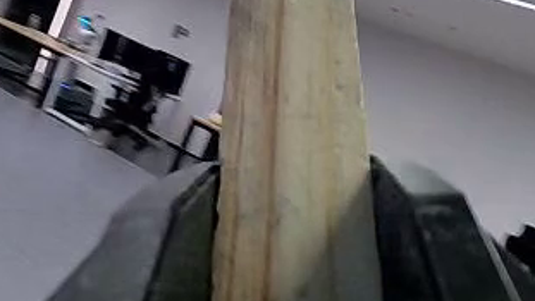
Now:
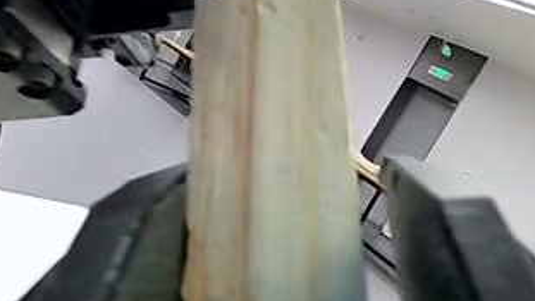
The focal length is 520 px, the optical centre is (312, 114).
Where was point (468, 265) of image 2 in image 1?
on the gripper
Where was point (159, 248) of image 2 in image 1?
on the gripper
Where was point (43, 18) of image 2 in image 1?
moved
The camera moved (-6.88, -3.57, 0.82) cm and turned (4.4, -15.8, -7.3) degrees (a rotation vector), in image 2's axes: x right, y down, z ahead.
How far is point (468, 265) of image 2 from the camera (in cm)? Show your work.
In image 1: it moves with the camera, so can't triangulate
Depth by eye: about 6.6 cm
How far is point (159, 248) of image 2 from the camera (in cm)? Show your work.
In image 1: it moves with the camera, so can't triangulate
Depth by eye: about 7.4 cm
